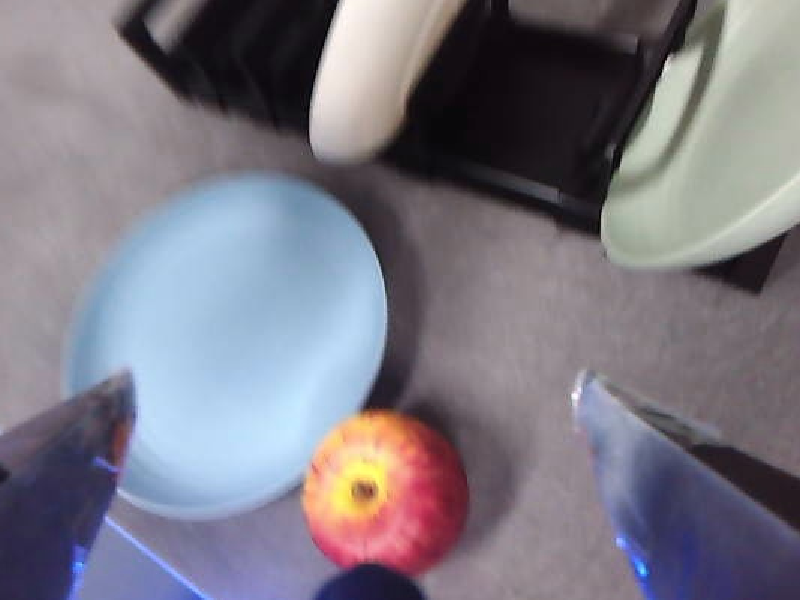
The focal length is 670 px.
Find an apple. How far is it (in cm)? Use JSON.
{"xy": [385, 492], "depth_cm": 29.1}
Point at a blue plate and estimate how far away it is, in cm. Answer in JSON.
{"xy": [229, 338], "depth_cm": 40.4}
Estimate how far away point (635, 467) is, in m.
0.095
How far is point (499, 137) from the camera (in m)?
0.397
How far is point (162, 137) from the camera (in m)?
0.494
